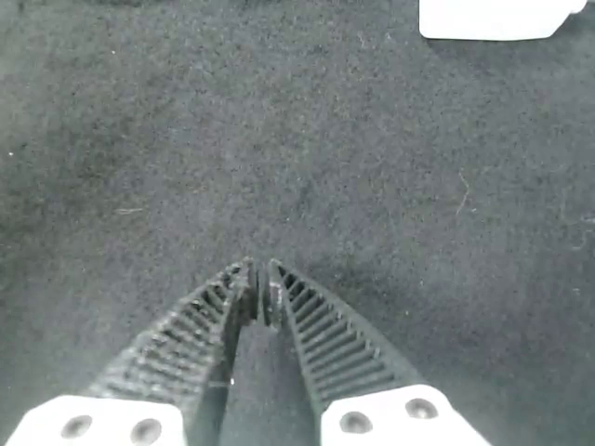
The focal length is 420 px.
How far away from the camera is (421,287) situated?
13.6 cm

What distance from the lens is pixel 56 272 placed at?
14.4cm

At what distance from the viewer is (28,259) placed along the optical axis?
146 millimetres

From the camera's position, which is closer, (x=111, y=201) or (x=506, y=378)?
(x=506, y=378)

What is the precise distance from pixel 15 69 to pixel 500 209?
0.613ft

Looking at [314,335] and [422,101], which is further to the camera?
[422,101]

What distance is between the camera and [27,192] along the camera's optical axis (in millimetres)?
152

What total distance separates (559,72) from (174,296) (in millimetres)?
156

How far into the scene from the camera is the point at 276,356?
0.133 metres

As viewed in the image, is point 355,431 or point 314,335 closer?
point 355,431

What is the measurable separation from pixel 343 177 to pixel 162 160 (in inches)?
2.56

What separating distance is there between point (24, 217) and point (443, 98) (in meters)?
0.154

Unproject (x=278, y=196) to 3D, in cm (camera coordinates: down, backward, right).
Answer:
(-0.7, -14.6, -0.5)

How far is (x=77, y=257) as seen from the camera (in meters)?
0.145

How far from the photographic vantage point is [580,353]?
129mm

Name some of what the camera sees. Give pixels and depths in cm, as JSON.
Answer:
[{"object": "white plug", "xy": [492, 19], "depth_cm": 14.6}]

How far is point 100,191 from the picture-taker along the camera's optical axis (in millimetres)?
150

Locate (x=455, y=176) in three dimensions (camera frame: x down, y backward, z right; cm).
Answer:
(-1.4, -14.4, 5.5)
